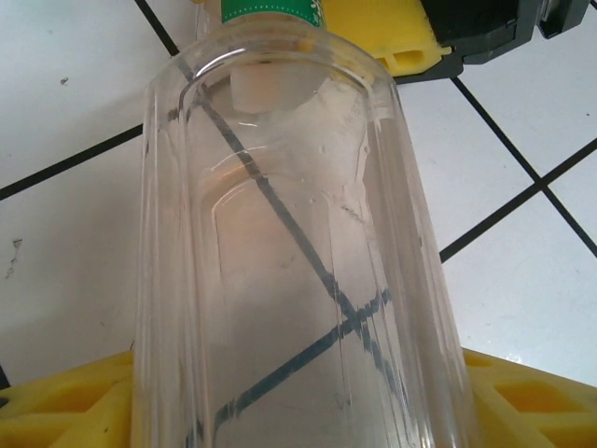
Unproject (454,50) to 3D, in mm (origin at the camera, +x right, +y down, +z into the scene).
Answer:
(52, -57, 120)

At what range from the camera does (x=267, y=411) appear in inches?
4.50

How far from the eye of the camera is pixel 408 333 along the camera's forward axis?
0.414 ft

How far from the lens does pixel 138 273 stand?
4.66 inches

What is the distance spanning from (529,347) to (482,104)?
0.332 ft

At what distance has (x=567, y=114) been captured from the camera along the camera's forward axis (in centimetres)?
16.5

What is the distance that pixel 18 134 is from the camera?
5.05 inches

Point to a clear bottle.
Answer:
(298,261)

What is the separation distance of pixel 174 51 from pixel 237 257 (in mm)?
87

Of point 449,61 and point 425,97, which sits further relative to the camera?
point 425,97

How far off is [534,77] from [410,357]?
141 millimetres

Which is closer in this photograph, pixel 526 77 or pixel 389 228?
pixel 389 228

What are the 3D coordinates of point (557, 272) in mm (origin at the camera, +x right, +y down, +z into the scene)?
(102, 18, 142)

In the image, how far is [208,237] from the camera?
0.13m

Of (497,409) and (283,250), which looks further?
(283,250)

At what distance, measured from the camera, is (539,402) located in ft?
0.23

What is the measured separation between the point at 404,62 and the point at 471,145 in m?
0.05

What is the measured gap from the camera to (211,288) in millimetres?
124
